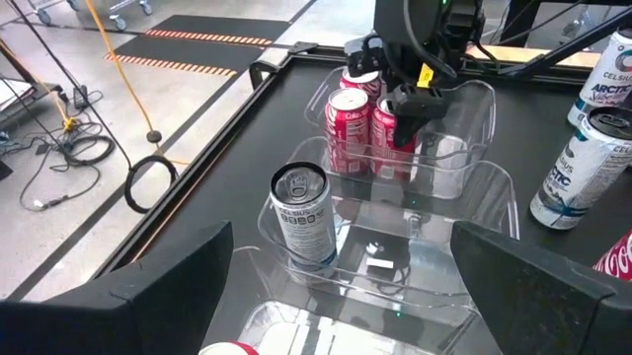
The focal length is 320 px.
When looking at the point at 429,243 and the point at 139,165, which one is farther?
the point at 139,165

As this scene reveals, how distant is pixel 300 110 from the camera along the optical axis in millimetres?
679

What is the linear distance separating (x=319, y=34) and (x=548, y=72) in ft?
8.948

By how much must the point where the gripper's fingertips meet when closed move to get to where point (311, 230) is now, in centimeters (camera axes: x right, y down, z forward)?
(-1.7, 3.0, 20.6)

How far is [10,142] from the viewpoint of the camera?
2384mm

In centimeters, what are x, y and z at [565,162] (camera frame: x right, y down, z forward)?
(28.4, -2.1, 36.4)

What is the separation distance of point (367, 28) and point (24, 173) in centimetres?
297.0

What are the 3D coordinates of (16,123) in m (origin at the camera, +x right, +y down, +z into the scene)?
(-2.400, -0.449, 2.510)

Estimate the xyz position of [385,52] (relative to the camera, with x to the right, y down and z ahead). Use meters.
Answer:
(0.078, -0.149, 0.371)

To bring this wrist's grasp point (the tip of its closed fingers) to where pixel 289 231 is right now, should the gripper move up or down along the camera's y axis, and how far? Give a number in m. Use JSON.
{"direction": "down", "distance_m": 0.032}

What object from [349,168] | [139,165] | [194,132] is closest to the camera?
[349,168]

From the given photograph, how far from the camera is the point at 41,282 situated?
1.509 m

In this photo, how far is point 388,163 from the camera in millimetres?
465

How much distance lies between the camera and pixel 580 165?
1.140 feet

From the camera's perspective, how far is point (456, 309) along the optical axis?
365 mm

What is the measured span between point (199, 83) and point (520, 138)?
8.476ft

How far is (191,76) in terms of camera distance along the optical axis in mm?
2754

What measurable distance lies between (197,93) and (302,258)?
2.513 m

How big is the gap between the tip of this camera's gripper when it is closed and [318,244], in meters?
0.232

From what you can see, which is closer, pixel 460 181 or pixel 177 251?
pixel 177 251

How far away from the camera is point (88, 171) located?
2080mm

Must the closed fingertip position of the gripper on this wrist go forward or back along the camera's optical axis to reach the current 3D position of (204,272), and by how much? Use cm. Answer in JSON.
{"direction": "back", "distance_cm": 2.4}

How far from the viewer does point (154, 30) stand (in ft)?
11.895

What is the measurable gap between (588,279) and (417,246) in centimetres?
37.7

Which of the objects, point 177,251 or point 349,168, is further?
point 349,168

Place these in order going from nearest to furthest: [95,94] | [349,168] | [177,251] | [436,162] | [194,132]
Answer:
[177,251], [436,162], [349,168], [194,132], [95,94]

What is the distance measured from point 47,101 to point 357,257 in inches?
137.26
